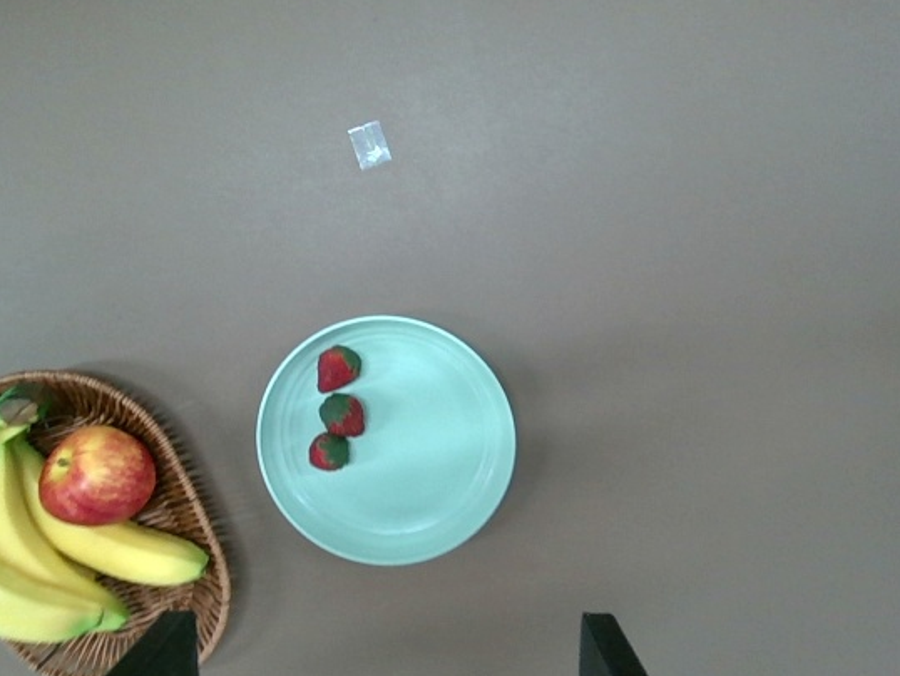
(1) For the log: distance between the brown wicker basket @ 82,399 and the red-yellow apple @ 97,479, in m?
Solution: 0.077 m
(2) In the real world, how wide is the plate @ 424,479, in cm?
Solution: 19.8 cm
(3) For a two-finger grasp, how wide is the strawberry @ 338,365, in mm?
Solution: 31 mm
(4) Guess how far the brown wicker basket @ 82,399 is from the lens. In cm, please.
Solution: 49.7 cm
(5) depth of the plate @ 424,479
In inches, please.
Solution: 20.5 in
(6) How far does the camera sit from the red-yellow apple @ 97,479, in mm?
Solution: 456 mm
